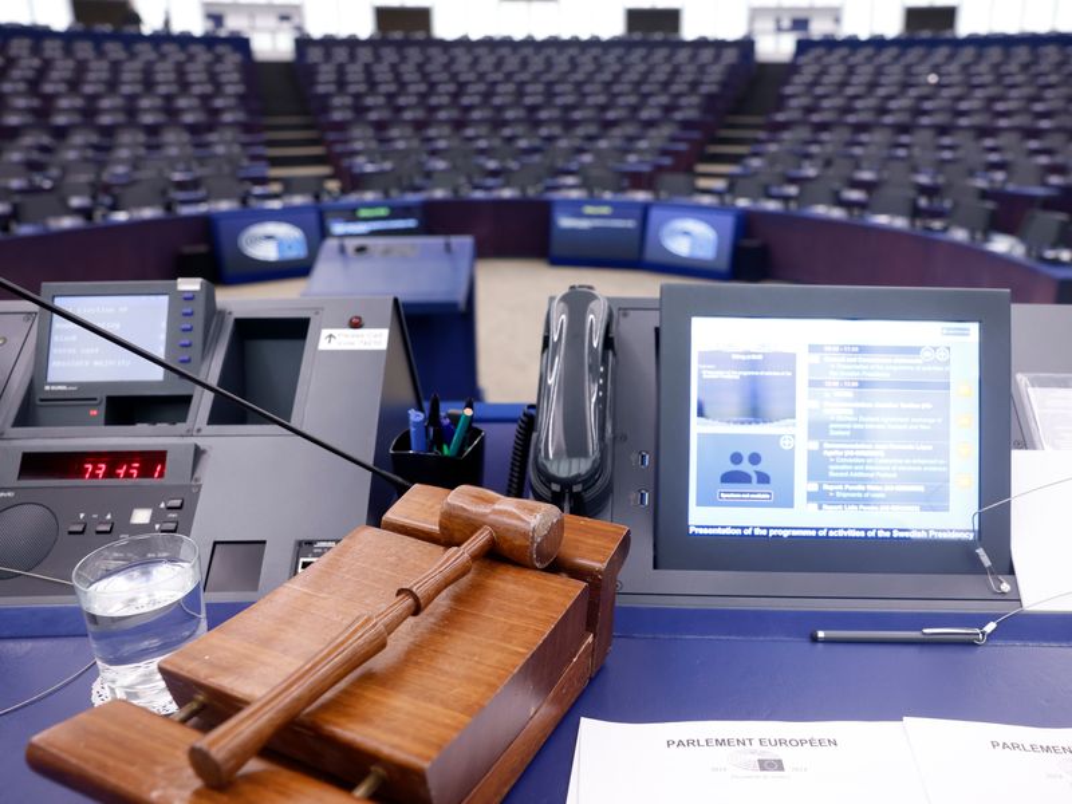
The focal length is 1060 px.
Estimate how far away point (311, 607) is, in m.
0.772
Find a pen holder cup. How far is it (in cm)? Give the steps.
Pixel: (440, 462)
Opposite edges: (391, 461), (483, 462)
Size in the image = sqrt((483 - 391)^2 + (462 - 461)^2) = 92 px
Actual size ≈ 8.8 cm
Depth = focal length * actual size / size in the image = 1060 * 8.8 / 92 = 101.4 cm
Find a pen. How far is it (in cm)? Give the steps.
Pixel: (905, 635)
Opposite edges: (812, 637), (985, 635)
Size in the image = sqrt((985 - 812)^2 + (637 - 635)^2) = 173 px
Actual size ≈ 14.8 cm
Depth = focal length * actual size / size in the image = 1060 * 14.8 / 173 = 90.7 cm
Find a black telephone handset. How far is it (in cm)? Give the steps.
Pixel: (574, 404)
Opposite edges: (568, 511), (579, 286)
Size in the image = sqrt((579 - 568)^2 + (511 - 286)^2) = 225 px
Actual size ≈ 20.7 cm
Depth = focal length * actual size / size in the image = 1060 * 20.7 / 225 = 97.5 cm
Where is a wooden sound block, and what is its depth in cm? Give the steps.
Pixel: (574, 555)
Opposite edges: (397, 501), (617, 584)
Size in the image = sqrt((617 - 397)^2 + (584 - 501)^2) = 235 px
Actual size ≈ 18.9 cm
Depth = focal length * actual size / size in the image = 1060 * 18.9 / 235 = 85.3 cm
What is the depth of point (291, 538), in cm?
99.6
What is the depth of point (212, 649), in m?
0.731
